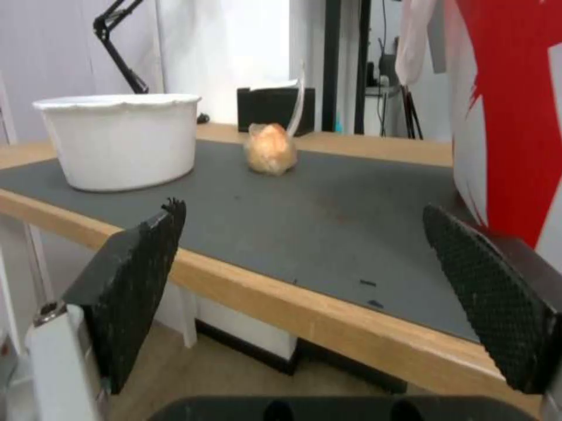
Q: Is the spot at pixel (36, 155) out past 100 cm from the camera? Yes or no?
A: No
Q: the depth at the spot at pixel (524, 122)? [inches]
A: 7.2 in
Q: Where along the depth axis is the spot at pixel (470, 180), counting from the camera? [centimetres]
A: 25.2 cm
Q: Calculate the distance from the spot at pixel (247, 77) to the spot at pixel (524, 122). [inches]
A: 34.2 in
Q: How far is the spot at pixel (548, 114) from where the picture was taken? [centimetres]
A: 16.8 cm
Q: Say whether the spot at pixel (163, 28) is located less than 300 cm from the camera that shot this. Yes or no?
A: Yes
